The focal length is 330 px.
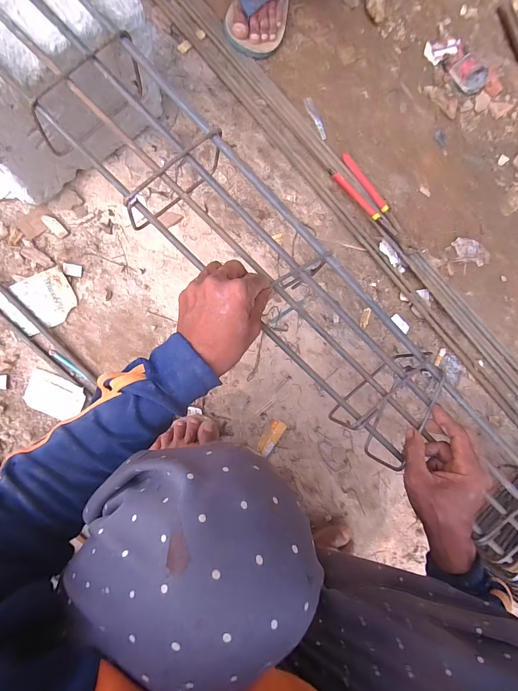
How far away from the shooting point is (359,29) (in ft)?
2.129

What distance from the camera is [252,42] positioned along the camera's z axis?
589 millimetres

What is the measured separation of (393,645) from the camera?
0.873ft

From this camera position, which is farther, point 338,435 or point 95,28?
point 338,435

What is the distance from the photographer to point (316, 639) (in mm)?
308

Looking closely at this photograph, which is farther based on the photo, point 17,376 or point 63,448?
point 17,376

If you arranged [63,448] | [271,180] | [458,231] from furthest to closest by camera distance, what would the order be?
[458,231], [271,180], [63,448]

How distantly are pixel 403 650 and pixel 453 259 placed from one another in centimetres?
64.9

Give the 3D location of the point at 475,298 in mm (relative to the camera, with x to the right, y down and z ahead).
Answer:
(432, -94, 661)

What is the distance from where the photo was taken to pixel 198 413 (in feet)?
1.857

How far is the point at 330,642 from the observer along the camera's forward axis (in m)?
0.299

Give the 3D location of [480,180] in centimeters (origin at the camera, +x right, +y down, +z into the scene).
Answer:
(46.4, -34.5, 69.2)

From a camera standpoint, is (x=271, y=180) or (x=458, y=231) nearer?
(x=271, y=180)

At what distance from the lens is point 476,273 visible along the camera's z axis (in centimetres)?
67.6

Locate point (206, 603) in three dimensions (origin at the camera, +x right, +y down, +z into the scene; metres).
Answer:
(-0.024, 0.116, 0.149)

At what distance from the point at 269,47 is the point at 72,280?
0.550 metres

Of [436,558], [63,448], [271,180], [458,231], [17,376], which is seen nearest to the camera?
[63,448]

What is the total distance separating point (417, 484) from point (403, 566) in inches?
15.37

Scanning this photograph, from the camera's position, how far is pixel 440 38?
681mm

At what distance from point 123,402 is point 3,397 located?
36.9 cm

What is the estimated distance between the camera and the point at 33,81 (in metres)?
0.375

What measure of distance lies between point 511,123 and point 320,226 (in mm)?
489

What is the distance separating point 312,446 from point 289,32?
77.7cm
